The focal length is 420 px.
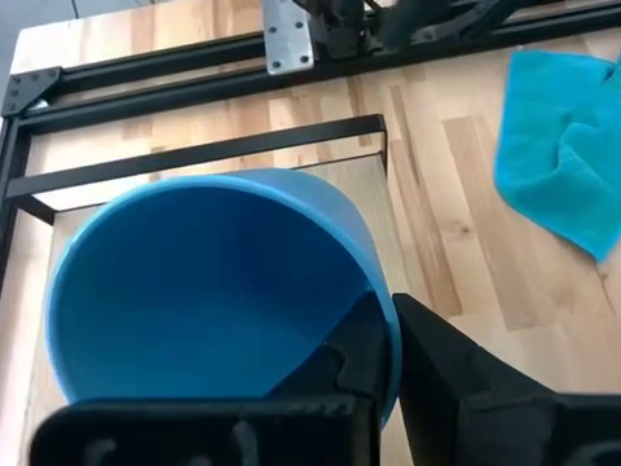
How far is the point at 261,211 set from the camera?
0.488 feet

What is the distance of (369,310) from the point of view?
90 mm

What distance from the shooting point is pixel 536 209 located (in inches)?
14.05

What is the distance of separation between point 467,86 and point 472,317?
247mm

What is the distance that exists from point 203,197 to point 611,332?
1.115 feet

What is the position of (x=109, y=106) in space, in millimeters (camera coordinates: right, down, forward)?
(-219, -138, 478)

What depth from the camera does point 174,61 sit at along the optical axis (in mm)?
495

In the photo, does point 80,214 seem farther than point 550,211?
No

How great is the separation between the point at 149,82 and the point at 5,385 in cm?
33.7

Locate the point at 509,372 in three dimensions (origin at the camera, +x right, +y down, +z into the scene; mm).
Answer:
(31, 22, 62)

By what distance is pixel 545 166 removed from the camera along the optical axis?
373 mm

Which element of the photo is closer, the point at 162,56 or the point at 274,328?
the point at 274,328

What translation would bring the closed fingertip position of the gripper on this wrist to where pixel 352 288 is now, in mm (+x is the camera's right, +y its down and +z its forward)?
(-5, -1, 39)

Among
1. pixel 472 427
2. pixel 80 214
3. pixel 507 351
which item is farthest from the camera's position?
pixel 507 351

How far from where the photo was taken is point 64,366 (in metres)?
0.099

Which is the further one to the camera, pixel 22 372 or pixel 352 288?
pixel 22 372

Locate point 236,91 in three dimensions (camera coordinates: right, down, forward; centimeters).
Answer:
(-8.0, -15.5, 46.9)

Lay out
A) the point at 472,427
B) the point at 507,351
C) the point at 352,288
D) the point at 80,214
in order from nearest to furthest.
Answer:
the point at 472,427, the point at 352,288, the point at 80,214, the point at 507,351

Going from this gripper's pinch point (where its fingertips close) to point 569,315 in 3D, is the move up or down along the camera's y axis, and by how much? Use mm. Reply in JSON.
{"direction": "down", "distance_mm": 47}

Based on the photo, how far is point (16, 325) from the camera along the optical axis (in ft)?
1.313

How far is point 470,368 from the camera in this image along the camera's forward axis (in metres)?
0.063

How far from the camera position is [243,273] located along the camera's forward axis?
156mm

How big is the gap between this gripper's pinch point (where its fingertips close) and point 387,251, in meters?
0.111

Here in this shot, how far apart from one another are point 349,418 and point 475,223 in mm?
365

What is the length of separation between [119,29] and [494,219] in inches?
20.13

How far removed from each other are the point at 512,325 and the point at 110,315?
0.309 meters

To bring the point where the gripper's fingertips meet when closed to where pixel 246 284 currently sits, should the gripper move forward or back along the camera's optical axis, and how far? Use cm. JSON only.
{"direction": "forward", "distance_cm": 4.9}
